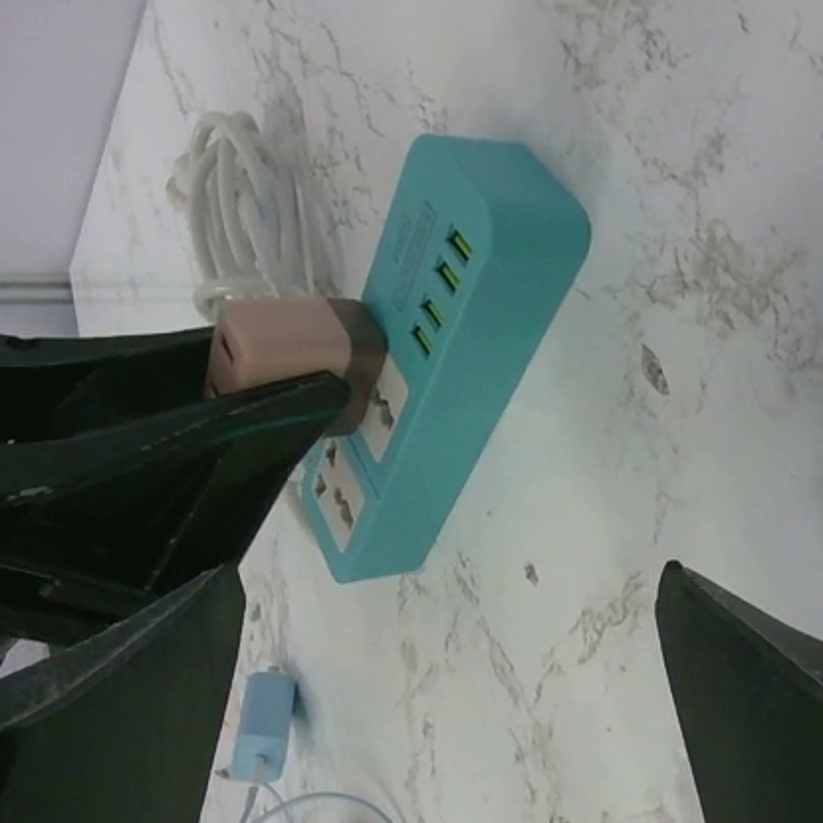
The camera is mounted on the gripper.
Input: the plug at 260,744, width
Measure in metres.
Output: 0.026 meters
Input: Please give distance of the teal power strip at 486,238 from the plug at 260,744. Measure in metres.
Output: 0.310 meters
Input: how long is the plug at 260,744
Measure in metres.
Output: 0.057 meters
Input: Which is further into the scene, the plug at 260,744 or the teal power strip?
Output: the plug
